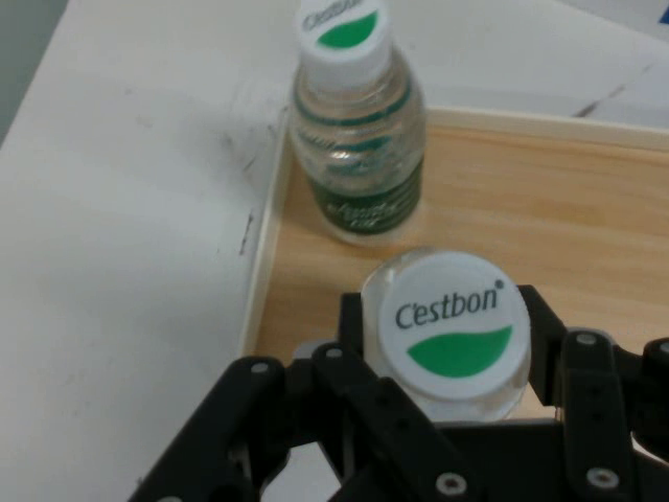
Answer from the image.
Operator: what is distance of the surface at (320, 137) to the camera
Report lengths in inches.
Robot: around 10.4 in
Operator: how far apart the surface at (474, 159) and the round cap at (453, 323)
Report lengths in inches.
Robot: around 9.7 in
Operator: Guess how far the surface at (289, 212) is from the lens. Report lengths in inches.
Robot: around 15.8 in
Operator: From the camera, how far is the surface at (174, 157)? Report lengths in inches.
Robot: around 16.5 in
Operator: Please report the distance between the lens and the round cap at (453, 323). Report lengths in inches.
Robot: around 6.6 in
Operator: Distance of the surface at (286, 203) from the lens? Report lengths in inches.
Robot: around 15.8 in
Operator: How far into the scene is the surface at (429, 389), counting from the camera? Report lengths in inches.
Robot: around 6.4 in
